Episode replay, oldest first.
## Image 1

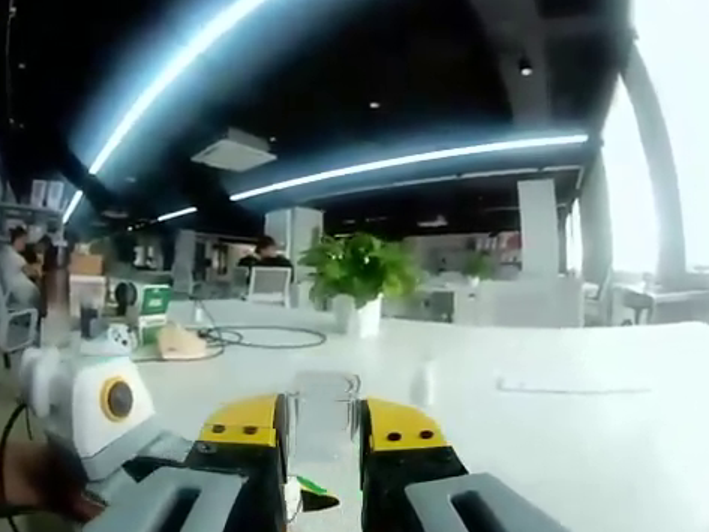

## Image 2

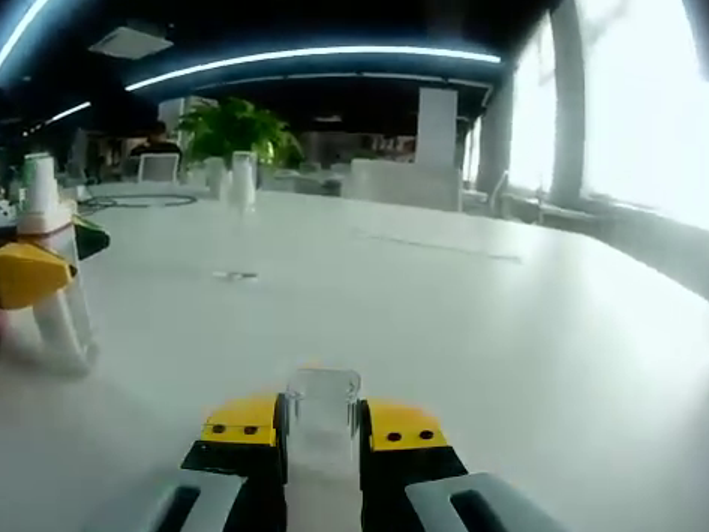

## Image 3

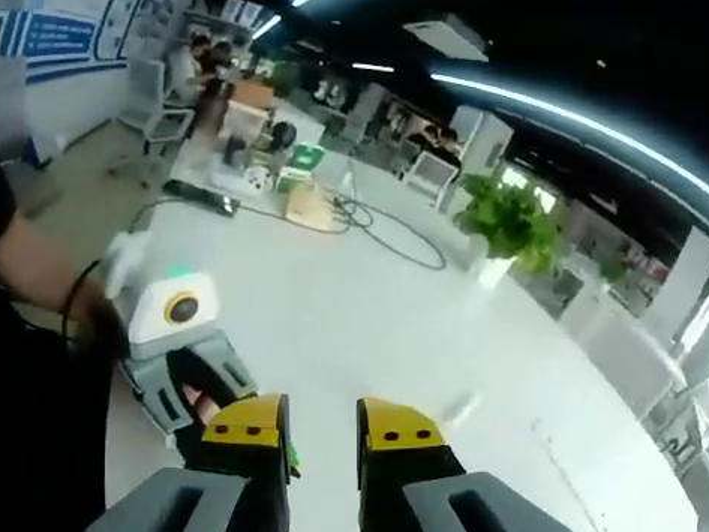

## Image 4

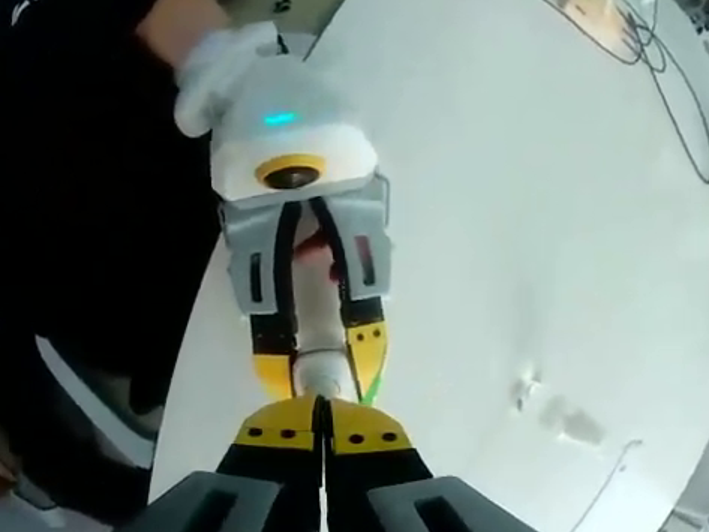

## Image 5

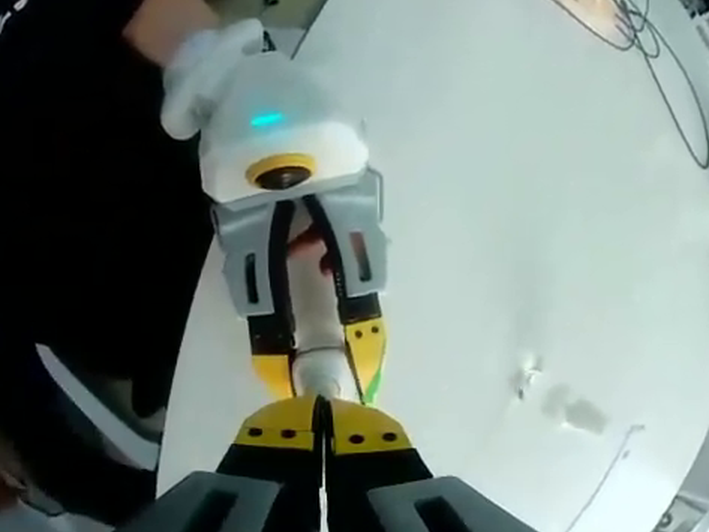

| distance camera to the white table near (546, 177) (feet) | 0.8 |
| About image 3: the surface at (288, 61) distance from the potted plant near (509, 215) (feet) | 17.0 |
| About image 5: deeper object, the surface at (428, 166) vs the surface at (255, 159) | surface at (428, 166) |
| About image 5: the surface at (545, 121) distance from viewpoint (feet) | 0.8 |
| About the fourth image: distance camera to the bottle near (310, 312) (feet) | 0.8 |
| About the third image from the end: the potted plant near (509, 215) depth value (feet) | 2.5 |
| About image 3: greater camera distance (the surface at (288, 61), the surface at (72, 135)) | surface at (288, 61) |
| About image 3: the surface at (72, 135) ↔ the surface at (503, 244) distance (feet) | 11.1 |
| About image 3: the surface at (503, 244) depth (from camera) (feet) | 2.6 |
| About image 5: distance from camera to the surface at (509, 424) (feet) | 0.8 |
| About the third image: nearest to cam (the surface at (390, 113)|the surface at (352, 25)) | surface at (352, 25) |
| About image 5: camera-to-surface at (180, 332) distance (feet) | 0.7 |
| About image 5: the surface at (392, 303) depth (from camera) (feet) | 0.8 |
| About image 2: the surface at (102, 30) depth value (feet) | 6.3 |
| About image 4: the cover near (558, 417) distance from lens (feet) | 0.6 |
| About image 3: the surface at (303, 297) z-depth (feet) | 1.5 |
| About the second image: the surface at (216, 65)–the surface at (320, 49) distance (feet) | 4.9 |
